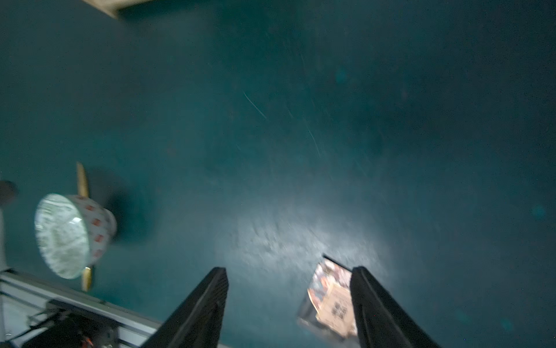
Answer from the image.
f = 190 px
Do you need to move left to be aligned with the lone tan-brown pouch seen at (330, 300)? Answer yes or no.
No
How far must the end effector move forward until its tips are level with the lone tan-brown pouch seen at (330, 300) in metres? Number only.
0.078
